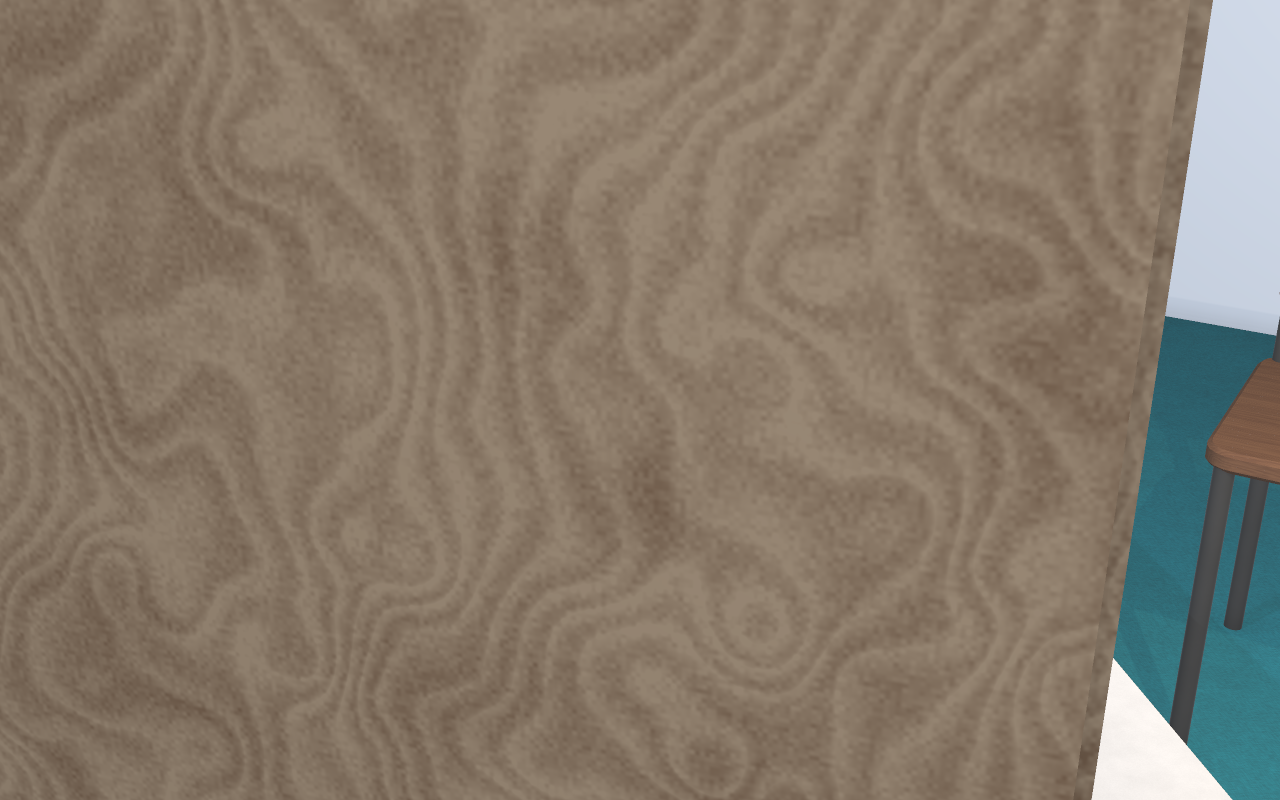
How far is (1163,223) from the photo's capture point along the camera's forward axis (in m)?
0.245

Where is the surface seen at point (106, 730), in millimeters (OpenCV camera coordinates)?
(-127, 79, 357)

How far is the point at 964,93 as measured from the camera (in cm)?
24.3

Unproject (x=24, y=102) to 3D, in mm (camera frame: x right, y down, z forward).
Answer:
(-123, -60, 299)

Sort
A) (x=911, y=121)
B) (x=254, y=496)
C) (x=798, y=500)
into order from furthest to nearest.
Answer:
1. (x=254, y=496)
2. (x=798, y=500)
3. (x=911, y=121)

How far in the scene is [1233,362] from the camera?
353.5 cm

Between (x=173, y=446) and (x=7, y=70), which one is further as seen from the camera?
(x=173, y=446)

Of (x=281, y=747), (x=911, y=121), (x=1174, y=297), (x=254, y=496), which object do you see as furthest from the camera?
(x=1174, y=297)

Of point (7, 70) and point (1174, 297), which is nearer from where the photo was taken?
point (7, 70)

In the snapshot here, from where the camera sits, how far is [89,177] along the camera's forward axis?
0.301 m

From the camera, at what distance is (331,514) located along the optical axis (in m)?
0.313

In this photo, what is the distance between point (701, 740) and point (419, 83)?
0.141 metres

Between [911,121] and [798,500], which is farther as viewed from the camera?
[798,500]

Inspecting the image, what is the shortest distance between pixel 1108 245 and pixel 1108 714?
762mm

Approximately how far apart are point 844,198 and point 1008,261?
0.029 meters

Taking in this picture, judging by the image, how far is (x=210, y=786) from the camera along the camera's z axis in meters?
0.353

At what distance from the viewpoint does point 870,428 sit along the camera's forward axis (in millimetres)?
269

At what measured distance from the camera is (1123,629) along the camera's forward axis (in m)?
2.408

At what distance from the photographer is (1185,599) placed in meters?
2.499

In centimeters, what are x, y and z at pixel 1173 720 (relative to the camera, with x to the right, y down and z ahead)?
(74.8, 44.9, 209.9)

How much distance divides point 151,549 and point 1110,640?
20.3cm

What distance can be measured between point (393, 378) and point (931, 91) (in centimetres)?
11.9

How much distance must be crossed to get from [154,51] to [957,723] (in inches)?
7.87
